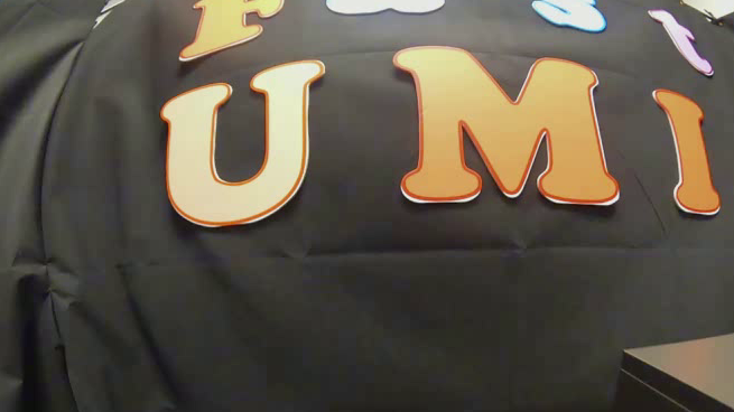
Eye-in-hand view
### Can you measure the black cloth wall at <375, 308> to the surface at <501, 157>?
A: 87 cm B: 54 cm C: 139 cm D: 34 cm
D

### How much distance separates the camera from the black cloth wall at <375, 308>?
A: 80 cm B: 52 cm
B

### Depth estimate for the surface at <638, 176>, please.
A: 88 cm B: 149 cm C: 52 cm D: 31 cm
C

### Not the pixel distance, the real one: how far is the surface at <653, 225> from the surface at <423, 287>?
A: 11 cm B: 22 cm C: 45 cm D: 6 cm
C

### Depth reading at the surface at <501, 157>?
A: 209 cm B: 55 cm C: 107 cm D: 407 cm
B

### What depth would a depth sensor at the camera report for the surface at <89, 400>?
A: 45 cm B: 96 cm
A

